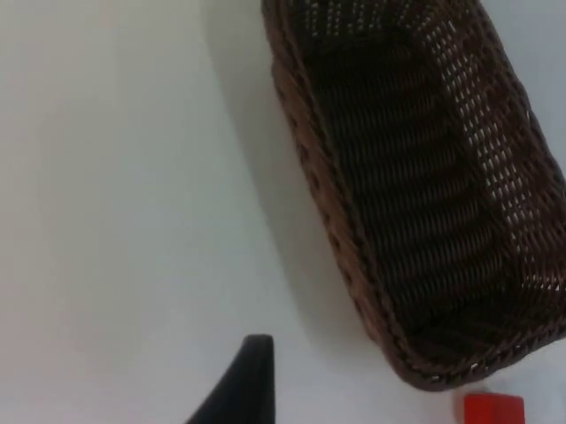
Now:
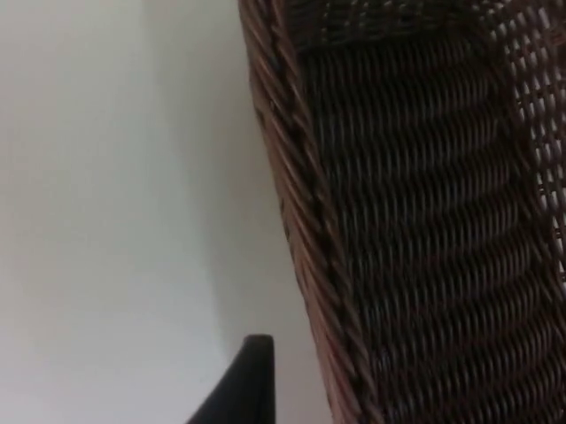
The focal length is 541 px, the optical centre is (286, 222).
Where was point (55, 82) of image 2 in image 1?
[160, 80]
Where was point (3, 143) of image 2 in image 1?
[135, 111]
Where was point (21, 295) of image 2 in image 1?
[151, 189]
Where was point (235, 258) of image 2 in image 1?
[270, 176]
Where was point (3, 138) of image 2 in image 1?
[135, 109]
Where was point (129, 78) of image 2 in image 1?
[200, 77]
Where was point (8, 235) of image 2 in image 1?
[142, 158]
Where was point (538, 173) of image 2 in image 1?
[463, 124]
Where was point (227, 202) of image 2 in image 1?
[262, 144]
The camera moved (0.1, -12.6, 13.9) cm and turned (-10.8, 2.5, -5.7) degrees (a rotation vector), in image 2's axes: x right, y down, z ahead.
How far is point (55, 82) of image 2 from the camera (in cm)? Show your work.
In image 1: (160, 80)
Lens distortion: small
With the camera's turn undone = (160, 80) rotated by (10.8, -2.5, 5.7) degrees = (146, -53)
Parallax in y = -53 - 82 = -135 px
Pixels from centre = -53 - 222 = -275 px
Depth = (focal length * move down - pixels from centre * move ahead) / parallax = (541 * (-12.6) - (-275) * 13.9) / (-135) = (-6816.6 - (-3822.5)) / (-135) = -2994.1 / (-135) = 22.2 cm
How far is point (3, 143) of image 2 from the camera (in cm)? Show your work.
In image 1: (135, 111)
Lens distortion: small
With the camera's turn undone = (135, 111) rotated by (10.8, -2.5, 5.7) degrees = (117, -20)
Parallax in y = -20 - 143 = -163 px
Pixels from centre = -20 - 222 = -242 px
Depth = (focal length * move down - pixels from centre * move ahead) / parallax = (541 * (-12.6) - (-242) * 13.9) / (-163) = (-6816.6 - (-3363.8)) / (-163) = -3452.8 / (-163) = 21.2 cm
